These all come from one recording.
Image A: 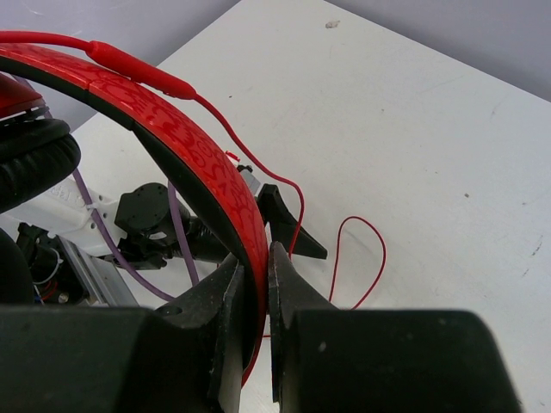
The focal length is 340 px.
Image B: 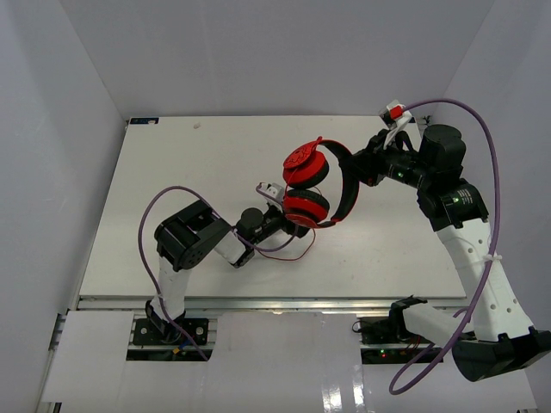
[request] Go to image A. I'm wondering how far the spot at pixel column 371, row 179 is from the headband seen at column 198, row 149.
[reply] About 0.480 metres
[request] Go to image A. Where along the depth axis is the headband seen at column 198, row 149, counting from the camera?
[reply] About 0.102 metres
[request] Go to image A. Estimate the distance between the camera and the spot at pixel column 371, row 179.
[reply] About 0.547 metres
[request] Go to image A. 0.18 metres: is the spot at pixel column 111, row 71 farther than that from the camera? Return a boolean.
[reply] False
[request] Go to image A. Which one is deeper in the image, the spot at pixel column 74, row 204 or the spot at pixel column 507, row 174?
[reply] The spot at pixel column 507, row 174
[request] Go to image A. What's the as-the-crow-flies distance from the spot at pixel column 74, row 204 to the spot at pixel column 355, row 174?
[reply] About 0.405 metres
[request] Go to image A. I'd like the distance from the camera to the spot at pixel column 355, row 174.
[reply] About 0.557 metres
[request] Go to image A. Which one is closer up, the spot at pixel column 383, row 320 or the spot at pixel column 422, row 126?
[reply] The spot at pixel column 383, row 320
